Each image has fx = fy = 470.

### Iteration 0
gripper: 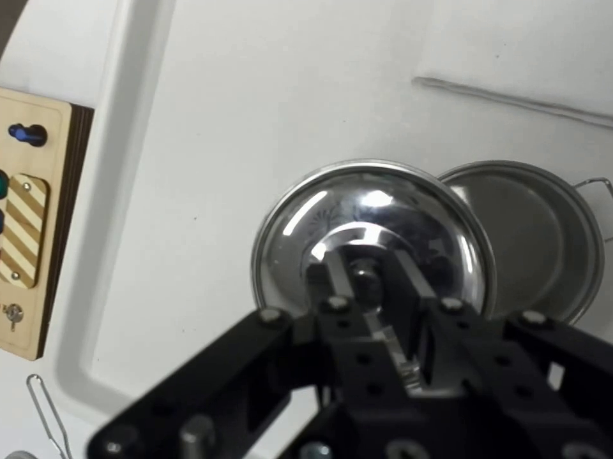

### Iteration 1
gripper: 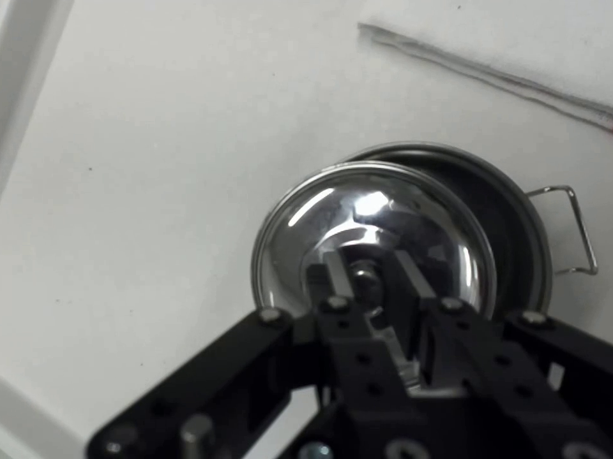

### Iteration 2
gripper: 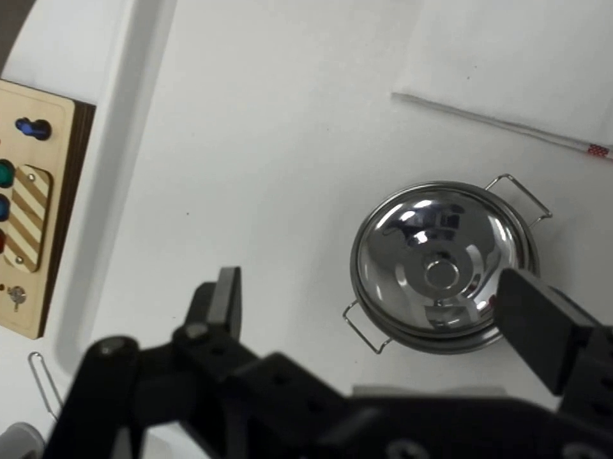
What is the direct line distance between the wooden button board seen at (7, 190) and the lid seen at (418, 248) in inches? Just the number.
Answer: 12.4
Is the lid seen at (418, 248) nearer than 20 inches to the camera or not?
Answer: yes
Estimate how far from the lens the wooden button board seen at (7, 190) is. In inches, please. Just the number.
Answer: 14.1
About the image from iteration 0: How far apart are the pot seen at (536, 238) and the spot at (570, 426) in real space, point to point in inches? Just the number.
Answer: 8.0
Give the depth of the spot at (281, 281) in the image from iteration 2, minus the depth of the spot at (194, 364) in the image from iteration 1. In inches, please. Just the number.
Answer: 9.2
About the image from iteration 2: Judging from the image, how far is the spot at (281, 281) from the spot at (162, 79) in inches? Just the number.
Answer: 6.7
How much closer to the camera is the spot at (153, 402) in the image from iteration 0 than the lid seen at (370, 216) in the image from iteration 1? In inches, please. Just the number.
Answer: 3.5
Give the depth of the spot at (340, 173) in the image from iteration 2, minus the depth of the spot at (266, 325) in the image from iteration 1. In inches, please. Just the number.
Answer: 7.8
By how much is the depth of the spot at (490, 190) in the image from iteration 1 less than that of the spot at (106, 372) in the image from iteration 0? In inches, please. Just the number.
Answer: 6.9
